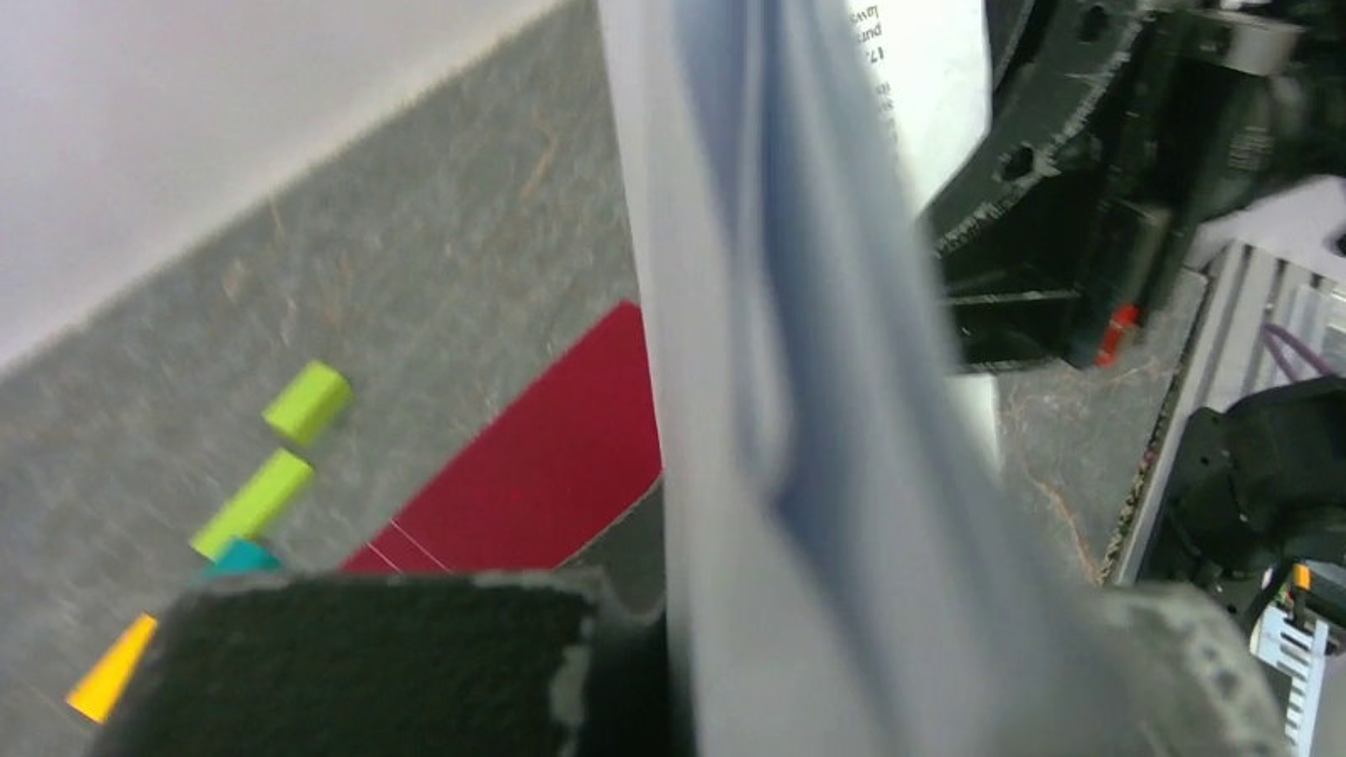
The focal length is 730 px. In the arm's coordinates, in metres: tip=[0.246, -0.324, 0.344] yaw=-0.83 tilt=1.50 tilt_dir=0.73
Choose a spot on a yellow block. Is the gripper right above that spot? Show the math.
Yellow block: pixel (86, 698)
Where the gripper would land: (697, 719)
Offset right in the picture: about -0.327 m
Offset up in the picture: about 0.005 m
Picture right, in the arm's axes = (cos(yaw), sin(yaw)) = (cos(-0.83), sin(-0.83)) = (0.675, -0.738)
Picture up, in the arm's axes = (-sin(yaw), cos(yaw)) = (0.738, 0.675)
Move = offset right * picture right + offset up * picture up = -0.327 * (0.675, -0.738) + 0.005 * (0.738, 0.675) = (-0.217, 0.245) m
New position = tip + move = (0.246, -0.324) + (-0.217, 0.245) = (0.029, -0.079) m
Distance to move = sqrt((-0.217)^2 + 0.245^2) = 0.327 m
Lined up (within 0.02 m)? 0.327 >= 0.02, so no
